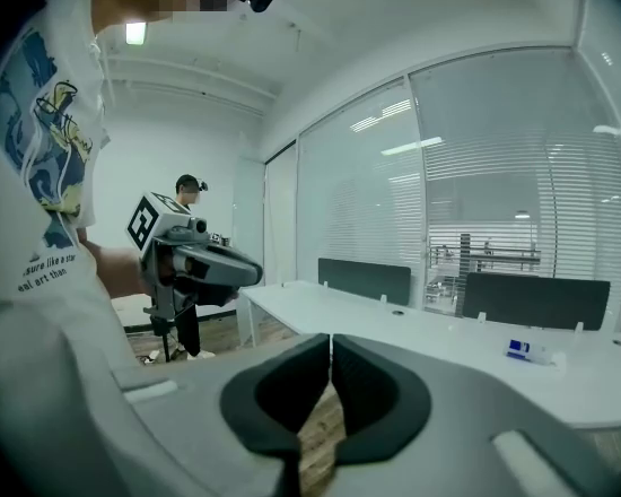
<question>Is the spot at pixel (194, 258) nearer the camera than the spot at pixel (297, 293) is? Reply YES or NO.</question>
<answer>YES</answer>
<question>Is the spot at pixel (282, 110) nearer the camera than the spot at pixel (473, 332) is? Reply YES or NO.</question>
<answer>NO</answer>
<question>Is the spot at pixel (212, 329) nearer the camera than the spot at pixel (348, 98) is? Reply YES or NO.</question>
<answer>NO</answer>
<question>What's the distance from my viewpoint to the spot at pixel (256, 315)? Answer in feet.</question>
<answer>Looks like 4.5 ft.</answer>
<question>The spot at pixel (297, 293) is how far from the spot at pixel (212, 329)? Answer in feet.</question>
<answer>Just about 5.5 ft.</answer>
